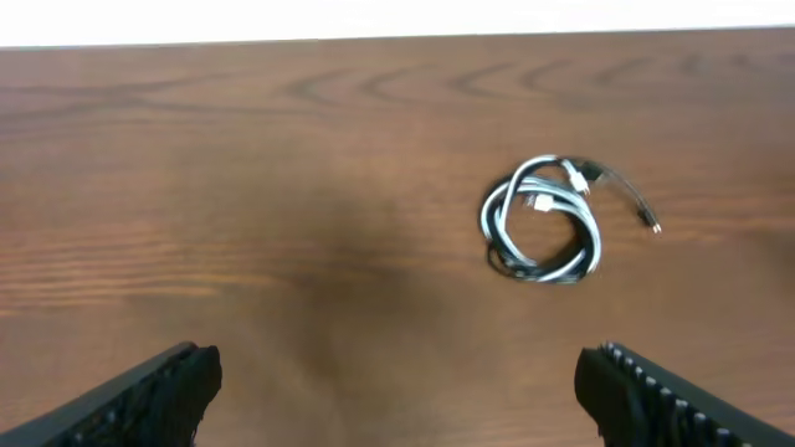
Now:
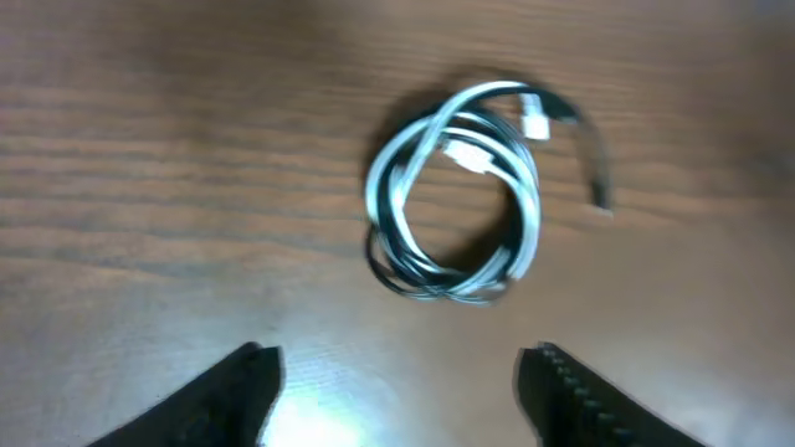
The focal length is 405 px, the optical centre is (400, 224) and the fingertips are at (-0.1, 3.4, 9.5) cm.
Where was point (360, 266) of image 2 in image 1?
[488, 269]
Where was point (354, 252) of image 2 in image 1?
[481, 261]
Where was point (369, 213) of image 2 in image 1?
[485, 236]
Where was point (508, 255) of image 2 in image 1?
[583, 253]
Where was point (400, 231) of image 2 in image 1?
[506, 243]
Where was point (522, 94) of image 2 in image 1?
[563, 165]
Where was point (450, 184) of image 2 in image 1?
[533, 221]
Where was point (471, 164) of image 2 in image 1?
[541, 206]
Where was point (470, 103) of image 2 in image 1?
[529, 172]
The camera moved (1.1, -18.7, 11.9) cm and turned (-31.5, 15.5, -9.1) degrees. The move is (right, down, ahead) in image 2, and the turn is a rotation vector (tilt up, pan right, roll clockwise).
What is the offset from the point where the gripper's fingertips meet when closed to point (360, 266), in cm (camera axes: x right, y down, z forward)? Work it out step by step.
Same point in image 1: (488, 269)
Lens distortion: small
Without the rotation = (488, 269) rotated by (31.5, -15.5, 9.1) degrees = (388, 41)
Disparity in y = 41 - 266 = -225 px
Pixels from centre = 41 - 224 = -183 px
Depth = (focal length * move down - pixels from centre * move ahead) / disparity = (405 * (-18.7) - (-183) * 11.9) / (-225) = (-7573.5 - (-2177.7)) / (-225) = -5395.8 / (-225) = 24.0 cm
Right of the camera = (x - centre x) * depth / focal length = (360 - 400) * 24.0 / 405 = -2.4 cm
Down from the camera = (y - centre y) * depth / focal length = (266 - 224) * 24.0 / 405 = 2.5 cm
From the fingertips = (right, down, depth) - fingertips = (-2.4, 2.5, 24.0) - (-0.1, 3.4, 9.5) = (-2.3, -0.9, 14.5) cm
Between the fingers? no
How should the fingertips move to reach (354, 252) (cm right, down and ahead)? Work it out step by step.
Same point in image 1: (481, 261)
Lens distortion: small
Without the rotation = (481, 261) rotated by (31.5, -15.5, 9.1) degrees = (382, 30)
Disparity in y = 30 - 252 = -222 px
Pixels from centre = 30 - 224 = -194 px
Depth = (focal length * move down - pixels from centre * move ahead) / disparity = (405 * (-18.7) - (-194) * 11.9) / (-222) = (-7573.5 - (-2308.6)) / (-222) = -5264.9 / (-222) = 23.7 cm
Right of the camera = (x - centre x) * depth / focal length = (354 - 400) * 23.7 / 405 = -2.7 cm
Down from the camera = (y - centre y) * depth / focal length = (252 - 224) * 23.7 / 405 = 1.6 cm
From the fingertips = (right, down, depth) - fingertips = (-2.7, 1.6, 23.7) - (-0.1, 3.4, 9.5) = (-2.6, -1.8, 14.2) cm
Between the fingers? no
